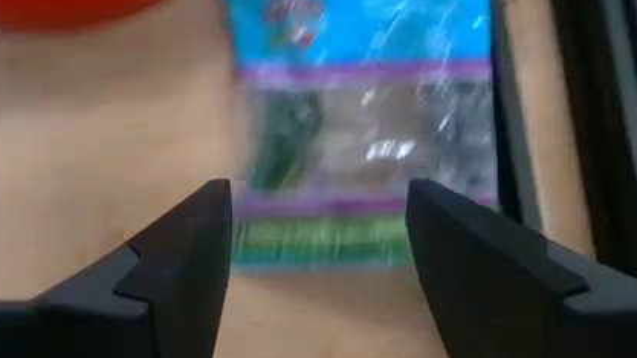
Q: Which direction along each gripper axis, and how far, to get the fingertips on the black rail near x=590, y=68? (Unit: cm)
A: 10.0 centimeters to the right, 0.9 centimeters up and 7.5 centimeters forward
